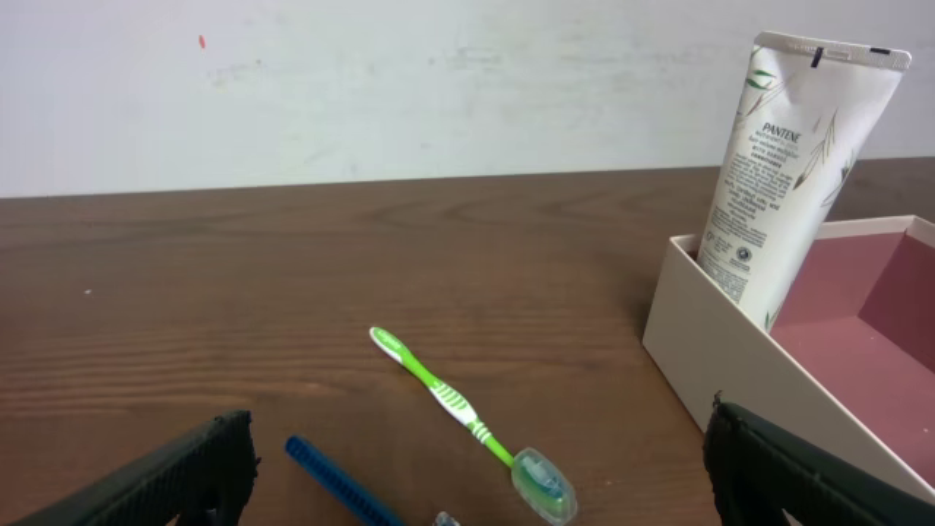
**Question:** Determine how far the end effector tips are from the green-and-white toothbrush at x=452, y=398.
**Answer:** 20.6 centimetres

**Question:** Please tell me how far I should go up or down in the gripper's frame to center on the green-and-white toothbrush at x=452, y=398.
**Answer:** down by 13.2 centimetres

